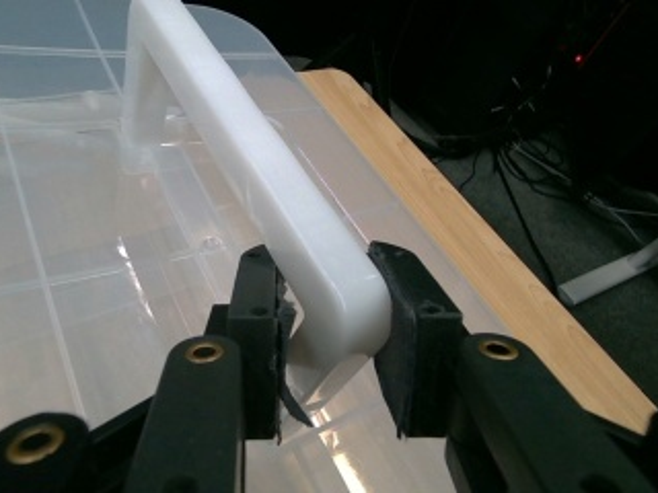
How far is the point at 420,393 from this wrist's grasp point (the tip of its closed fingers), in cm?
4.1

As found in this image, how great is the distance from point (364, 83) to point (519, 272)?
1.188 m

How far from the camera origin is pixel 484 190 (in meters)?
1.631

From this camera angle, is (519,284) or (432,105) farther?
(432,105)

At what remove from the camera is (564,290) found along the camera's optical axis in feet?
4.554

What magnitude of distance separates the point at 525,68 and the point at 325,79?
1258 millimetres

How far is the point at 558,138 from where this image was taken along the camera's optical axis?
191.9 centimetres

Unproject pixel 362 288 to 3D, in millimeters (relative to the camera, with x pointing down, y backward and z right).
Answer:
(8, -90, 7)

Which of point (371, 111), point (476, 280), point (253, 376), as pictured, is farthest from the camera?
point (371, 111)

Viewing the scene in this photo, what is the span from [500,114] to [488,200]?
0.319m

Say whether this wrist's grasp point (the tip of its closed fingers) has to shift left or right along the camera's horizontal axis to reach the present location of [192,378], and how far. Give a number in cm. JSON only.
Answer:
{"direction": "left", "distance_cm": 1.8}

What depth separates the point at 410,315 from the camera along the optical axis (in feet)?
0.263

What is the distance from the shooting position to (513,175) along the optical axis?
173.3 centimetres

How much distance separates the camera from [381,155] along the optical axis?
502 mm

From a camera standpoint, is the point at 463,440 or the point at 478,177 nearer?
the point at 463,440

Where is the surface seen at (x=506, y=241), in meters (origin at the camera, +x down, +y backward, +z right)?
(-0.016, -1.495, 0.569)

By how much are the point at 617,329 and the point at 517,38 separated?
916 mm

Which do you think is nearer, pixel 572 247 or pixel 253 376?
pixel 253 376

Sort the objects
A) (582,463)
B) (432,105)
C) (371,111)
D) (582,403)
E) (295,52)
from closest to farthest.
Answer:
1. (582,463)
2. (582,403)
3. (371,111)
4. (295,52)
5. (432,105)

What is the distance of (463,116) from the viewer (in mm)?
1606

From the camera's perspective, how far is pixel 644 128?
1.557 metres

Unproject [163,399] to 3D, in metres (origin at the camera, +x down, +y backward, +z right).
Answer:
(0.021, -0.059, -0.022)

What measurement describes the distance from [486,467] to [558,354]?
0.374 m

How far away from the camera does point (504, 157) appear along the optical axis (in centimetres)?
178.2

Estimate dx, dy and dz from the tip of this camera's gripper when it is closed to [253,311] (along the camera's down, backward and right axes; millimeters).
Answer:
(5, 34, -12)

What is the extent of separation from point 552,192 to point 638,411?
150.1 centimetres

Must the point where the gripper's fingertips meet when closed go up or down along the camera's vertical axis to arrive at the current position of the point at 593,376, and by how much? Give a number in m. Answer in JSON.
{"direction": "down", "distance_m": 0.103}
